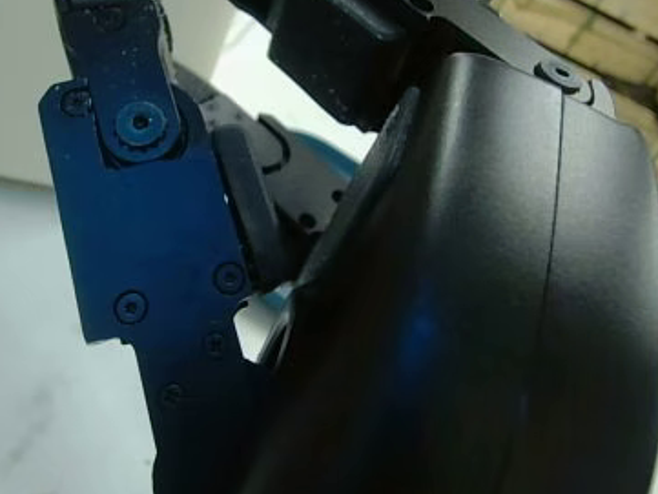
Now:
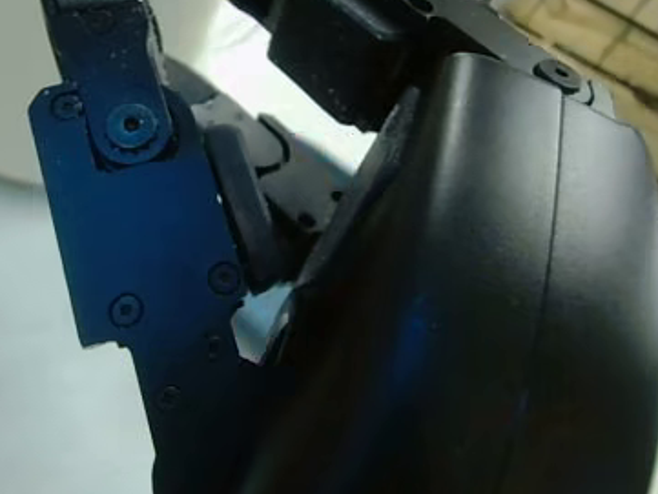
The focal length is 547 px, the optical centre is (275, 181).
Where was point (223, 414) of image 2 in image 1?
on the gripper
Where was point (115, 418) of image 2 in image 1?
hidden
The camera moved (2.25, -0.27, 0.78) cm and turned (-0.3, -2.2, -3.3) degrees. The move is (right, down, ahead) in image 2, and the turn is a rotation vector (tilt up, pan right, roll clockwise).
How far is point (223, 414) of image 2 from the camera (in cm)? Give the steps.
Match in image 1: it moves with the camera, so can't triangulate
Depth: about 6.8 cm
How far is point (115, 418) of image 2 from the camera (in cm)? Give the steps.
Match in image 1: hidden, so can't triangulate
Depth: about 17.4 cm
